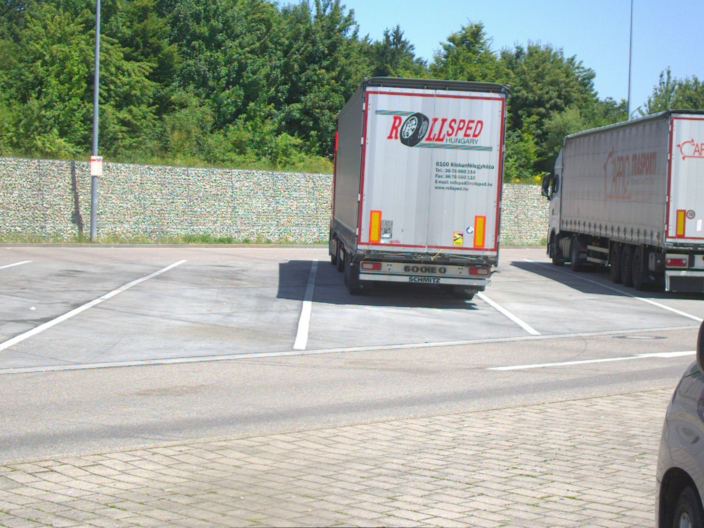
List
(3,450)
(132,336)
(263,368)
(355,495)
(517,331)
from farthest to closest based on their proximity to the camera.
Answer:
1. (517,331)
2. (132,336)
3. (263,368)
4. (3,450)
5. (355,495)

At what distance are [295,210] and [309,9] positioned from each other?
11237mm

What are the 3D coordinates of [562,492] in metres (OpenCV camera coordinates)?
(1.15, 1.24, 8.22)

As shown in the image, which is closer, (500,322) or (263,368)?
(263,368)

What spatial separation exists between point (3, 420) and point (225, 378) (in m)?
3.95

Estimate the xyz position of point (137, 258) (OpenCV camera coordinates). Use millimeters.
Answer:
(-5561, -130, 39113)

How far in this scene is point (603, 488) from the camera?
840 centimetres

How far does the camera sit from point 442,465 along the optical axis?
29.6ft

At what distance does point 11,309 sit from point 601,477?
1549 centimetres

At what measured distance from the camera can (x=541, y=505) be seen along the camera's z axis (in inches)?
310

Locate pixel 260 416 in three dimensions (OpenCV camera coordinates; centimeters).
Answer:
(-72, 119, 1189)

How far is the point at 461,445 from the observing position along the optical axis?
975 cm

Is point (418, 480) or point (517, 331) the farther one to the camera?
point (517, 331)

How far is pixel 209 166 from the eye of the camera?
52191 millimetres

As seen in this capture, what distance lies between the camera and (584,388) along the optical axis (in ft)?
47.1

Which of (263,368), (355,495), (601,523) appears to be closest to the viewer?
(601,523)

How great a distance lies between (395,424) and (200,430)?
1509 millimetres

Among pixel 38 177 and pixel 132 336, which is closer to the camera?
pixel 132 336

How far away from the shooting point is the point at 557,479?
8.53 m

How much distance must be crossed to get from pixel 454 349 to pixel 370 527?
12.6 m

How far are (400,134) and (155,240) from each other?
75.6 feet

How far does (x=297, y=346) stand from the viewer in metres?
19.4

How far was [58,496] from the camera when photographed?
7.69 meters
